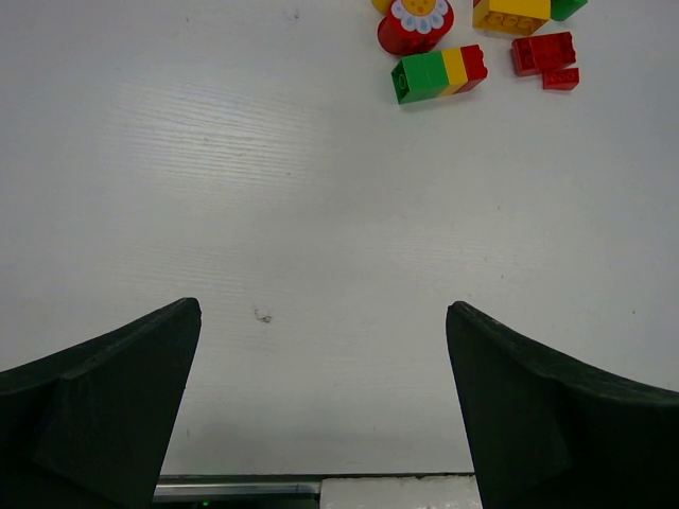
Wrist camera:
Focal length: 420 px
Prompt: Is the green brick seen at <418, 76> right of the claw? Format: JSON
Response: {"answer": true}

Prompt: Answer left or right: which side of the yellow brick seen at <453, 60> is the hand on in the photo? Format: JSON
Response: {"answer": "left"}

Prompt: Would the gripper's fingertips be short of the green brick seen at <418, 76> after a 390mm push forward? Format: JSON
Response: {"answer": false}

